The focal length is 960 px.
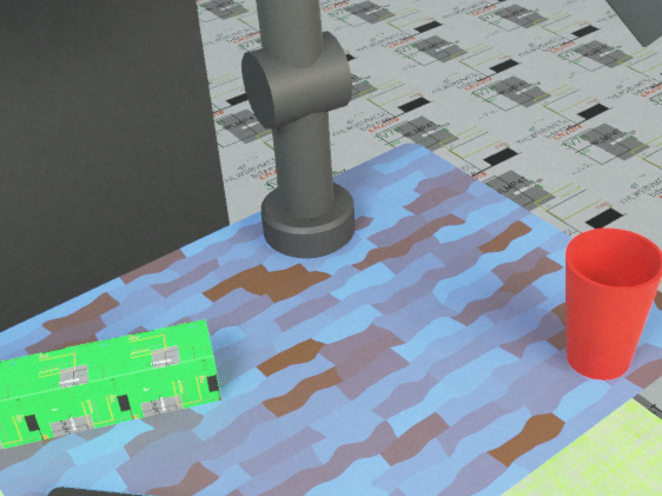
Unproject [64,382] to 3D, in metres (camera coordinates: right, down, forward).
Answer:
(-0.193, 0.097, 0.701)

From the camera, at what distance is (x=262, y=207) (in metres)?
0.886

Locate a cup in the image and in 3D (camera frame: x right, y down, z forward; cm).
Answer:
(604,309), at (19.7, 4.4, 68.3)

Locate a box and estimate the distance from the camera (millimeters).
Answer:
(83, 388), 702 millimeters

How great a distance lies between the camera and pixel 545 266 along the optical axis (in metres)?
0.848

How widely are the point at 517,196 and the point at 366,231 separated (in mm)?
1414

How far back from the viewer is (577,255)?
722mm

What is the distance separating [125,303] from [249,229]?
0.141m

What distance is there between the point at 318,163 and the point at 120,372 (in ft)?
0.829

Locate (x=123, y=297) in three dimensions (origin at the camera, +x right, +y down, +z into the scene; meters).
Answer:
(-0.182, 0.043, 0.848)

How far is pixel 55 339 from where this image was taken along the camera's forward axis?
81.0 cm

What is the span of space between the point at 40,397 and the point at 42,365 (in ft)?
0.091

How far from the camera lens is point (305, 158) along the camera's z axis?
82.6 centimetres

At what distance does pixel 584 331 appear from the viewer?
71.0 cm

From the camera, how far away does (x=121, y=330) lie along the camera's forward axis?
0.814m

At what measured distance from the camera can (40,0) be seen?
0.993m
